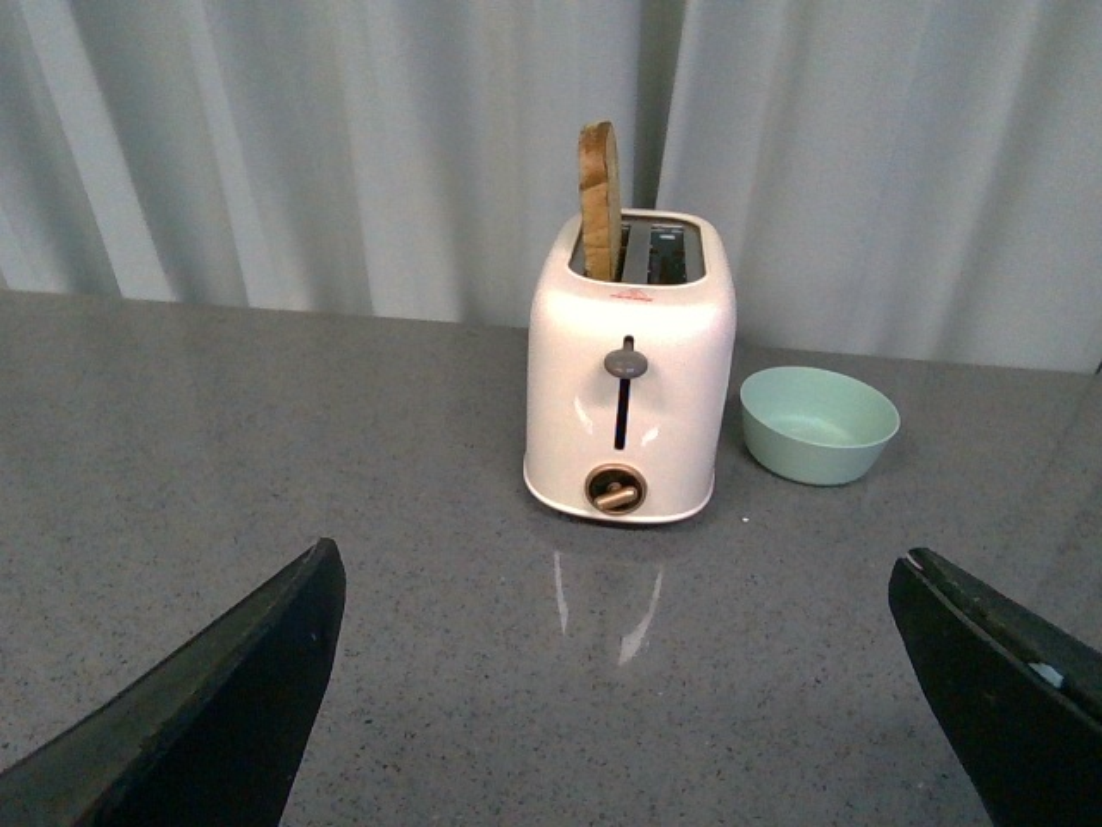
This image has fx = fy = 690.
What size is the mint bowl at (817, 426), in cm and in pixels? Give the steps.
Physical span ≈ 11.6 cm
Edges: (744, 426), (897, 426)
Apparent span = 897 - 744 = 153 px
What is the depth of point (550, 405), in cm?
42.8
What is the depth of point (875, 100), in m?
0.603
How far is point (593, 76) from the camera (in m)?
0.615
